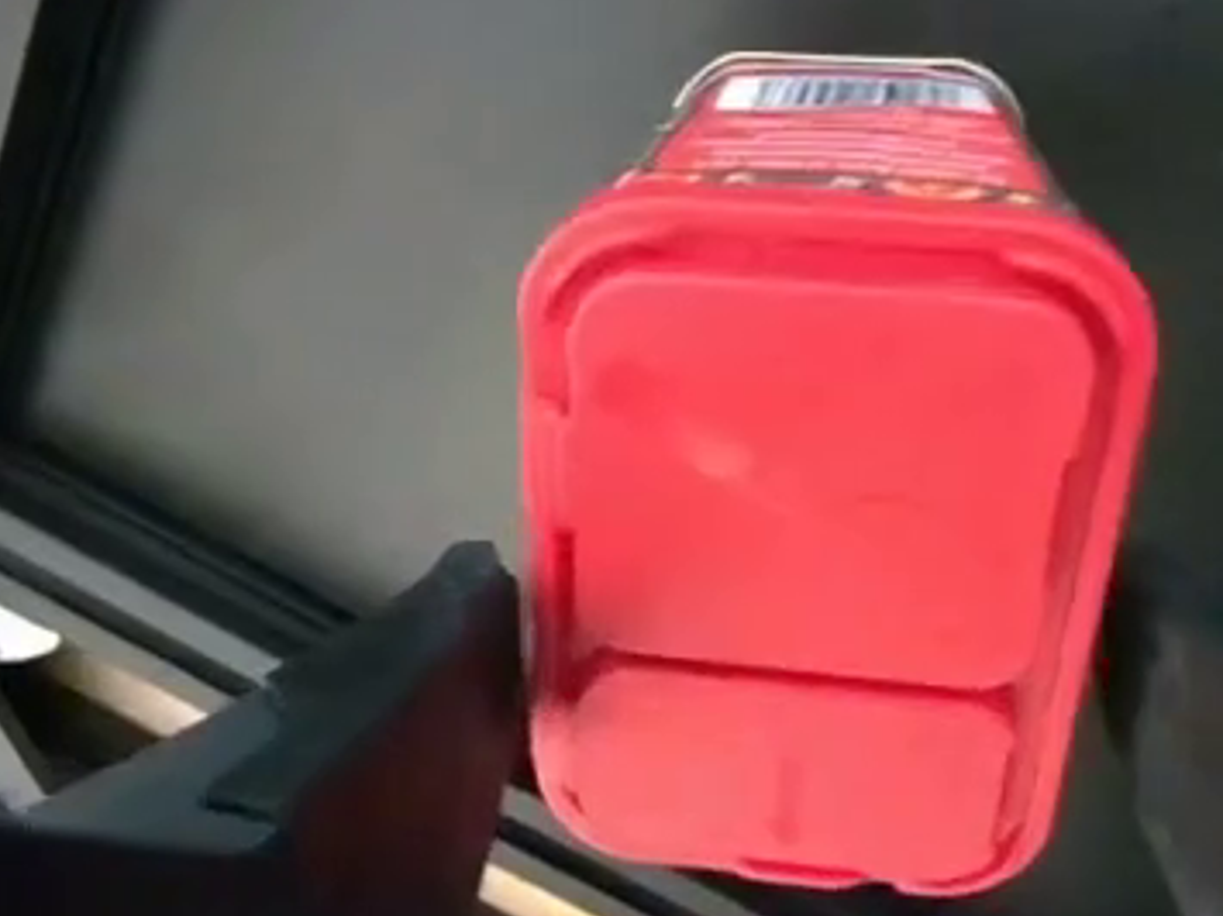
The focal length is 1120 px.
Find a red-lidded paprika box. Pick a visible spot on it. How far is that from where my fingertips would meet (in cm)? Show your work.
Where the fingertips would meet: at (802, 603), depth ~ 11.0 cm
Red-lidded paprika box: at (838, 325), depth ~ 8.1 cm
Ahead = object depth - fingertip depth = 8.1 - 11.0 = -2.9 cm
Right of the fingertips ~ 0.0 cm
Down from the fingertips ~ -2.5 cm
Distance = sqrt(ahead**2 + right**2 + down**2) = sqrt((-2.9)**2 + 0.0**2 + (-2.5)**2) = 3.8 cm
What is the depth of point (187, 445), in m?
0.200
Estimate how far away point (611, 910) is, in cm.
20.5
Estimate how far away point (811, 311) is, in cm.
8.1
